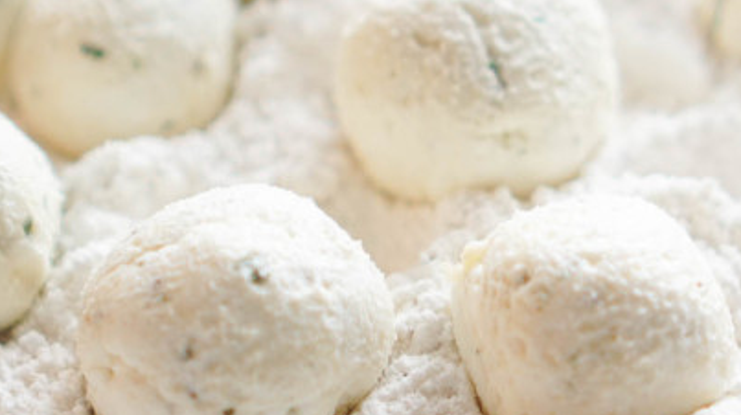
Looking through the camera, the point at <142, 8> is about 0.371 meters away.
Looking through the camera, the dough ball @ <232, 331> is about 0.315 meters away.
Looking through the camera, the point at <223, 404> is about 0.313 meters away.
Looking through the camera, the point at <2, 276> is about 0.337 meters away.
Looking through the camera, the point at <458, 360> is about 0.334 meters away.
